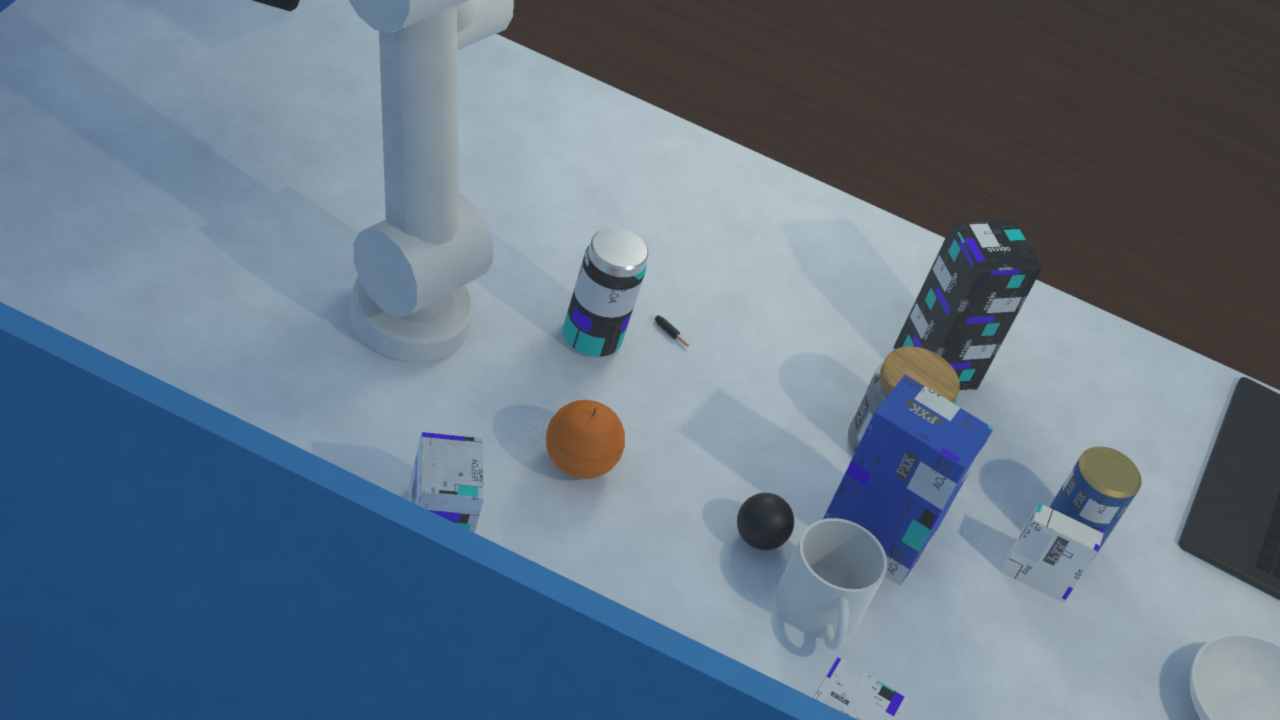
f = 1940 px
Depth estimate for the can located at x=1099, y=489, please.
1.92 metres
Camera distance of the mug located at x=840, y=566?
1.91 metres
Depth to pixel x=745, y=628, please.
1.85 metres
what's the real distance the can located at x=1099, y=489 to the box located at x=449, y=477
0.64 metres
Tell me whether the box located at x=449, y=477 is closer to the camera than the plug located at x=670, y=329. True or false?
true
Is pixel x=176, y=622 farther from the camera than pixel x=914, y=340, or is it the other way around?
pixel x=914, y=340
